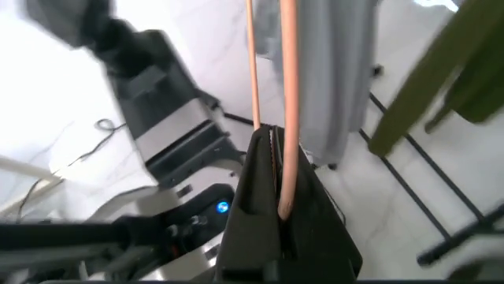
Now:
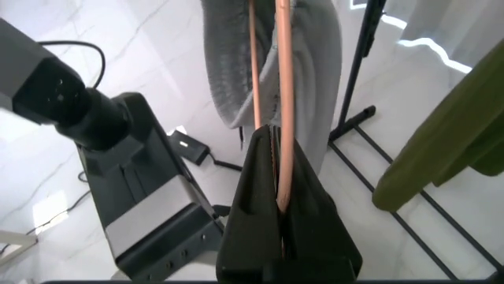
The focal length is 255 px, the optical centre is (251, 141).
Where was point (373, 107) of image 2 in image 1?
[382, 67]
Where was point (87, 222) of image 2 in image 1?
[106, 164]
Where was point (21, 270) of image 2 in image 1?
[52, 203]
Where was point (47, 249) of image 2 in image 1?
[72, 186]
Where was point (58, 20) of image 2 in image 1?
out of view
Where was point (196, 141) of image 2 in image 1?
[207, 94]
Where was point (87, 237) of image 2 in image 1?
[107, 178]
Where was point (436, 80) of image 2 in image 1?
hidden
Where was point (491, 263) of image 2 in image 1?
[474, 213]
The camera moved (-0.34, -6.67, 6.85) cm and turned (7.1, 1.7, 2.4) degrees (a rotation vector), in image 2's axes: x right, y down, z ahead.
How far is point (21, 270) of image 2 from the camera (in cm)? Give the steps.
In image 1: (52, 203)
Lens distortion: too large to triangulate
Depth by eye ≈ 106.1 cm
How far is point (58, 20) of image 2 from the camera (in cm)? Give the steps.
In image 1: out of view, so can't triangulate
Depth by eye ≈ 185.2 cm
